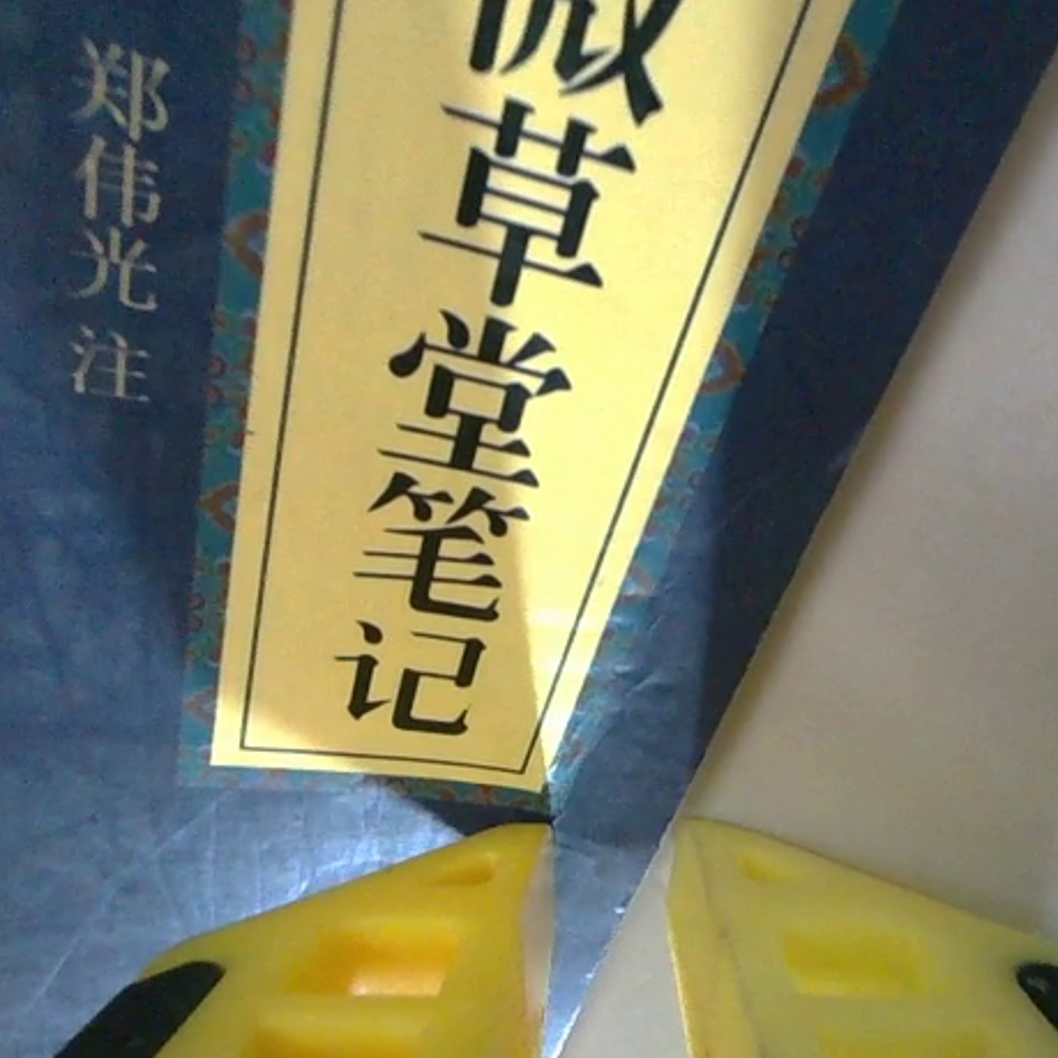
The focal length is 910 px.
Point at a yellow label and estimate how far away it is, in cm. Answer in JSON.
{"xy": [529, 180], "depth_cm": 5.9}
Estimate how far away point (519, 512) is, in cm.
7.1
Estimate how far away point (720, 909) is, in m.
0.072
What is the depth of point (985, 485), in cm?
6.3
